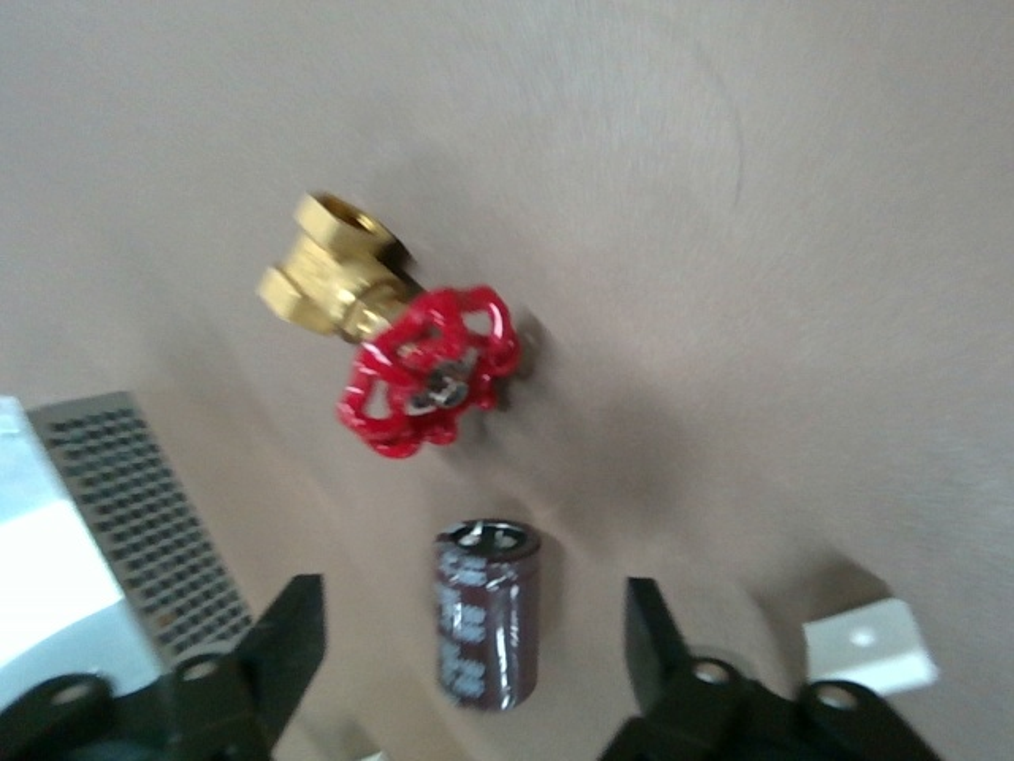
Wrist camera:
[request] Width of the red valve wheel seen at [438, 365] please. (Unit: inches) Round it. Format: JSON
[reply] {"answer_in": 2}
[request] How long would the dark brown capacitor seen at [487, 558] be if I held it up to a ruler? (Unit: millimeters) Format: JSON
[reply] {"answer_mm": 51}
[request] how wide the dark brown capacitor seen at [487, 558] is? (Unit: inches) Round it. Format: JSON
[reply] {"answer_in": 1}
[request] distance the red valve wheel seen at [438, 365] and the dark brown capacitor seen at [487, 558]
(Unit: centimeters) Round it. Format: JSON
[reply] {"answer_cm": 5}
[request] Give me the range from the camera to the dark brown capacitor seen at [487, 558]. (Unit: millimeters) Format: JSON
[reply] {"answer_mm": 163}
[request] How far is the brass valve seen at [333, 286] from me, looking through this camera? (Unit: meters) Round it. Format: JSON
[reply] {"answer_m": 0.17}
